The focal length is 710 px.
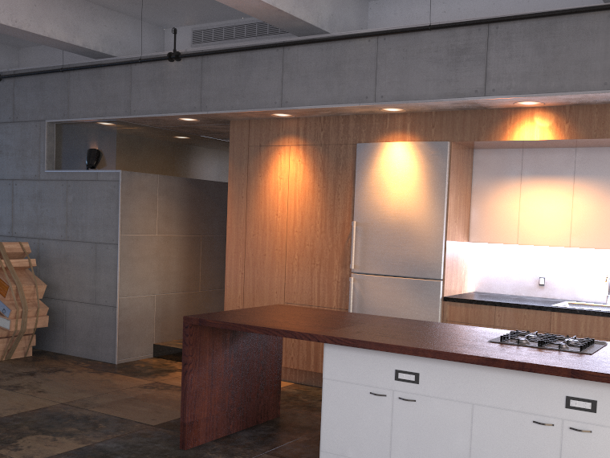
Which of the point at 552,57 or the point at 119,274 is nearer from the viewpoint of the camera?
the point at 552,57

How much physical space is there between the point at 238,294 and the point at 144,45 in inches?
132

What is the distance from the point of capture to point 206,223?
9174 millimetres

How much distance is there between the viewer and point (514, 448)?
385cm

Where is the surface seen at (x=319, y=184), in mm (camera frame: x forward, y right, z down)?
(7130, 151, -441)

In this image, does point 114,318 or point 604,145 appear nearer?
point 604,145

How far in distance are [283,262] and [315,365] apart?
1112mm

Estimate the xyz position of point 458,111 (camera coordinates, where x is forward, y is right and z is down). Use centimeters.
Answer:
(632, 137, -105)

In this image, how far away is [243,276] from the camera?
7650 millimetres

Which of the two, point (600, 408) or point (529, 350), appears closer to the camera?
point (600, 408)

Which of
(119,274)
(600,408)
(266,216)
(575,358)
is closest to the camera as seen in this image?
(600,408)

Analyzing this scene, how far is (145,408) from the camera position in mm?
6182

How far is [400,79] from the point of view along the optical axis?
6.10m

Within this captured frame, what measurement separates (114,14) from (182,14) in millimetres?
779

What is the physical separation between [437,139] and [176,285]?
12.8 ft

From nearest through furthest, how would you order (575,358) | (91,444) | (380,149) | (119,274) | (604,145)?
(575,358) → (91,444) → (604,145) → (380,149) → (119,274)

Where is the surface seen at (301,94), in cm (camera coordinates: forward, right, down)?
(667, -3, -124)

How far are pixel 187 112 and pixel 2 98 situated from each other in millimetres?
3063

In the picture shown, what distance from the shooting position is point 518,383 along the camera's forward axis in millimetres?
3846

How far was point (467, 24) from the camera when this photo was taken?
5665 mm

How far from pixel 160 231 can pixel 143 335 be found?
1231 mm

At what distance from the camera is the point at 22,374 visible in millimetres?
7406

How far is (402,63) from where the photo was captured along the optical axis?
610cm
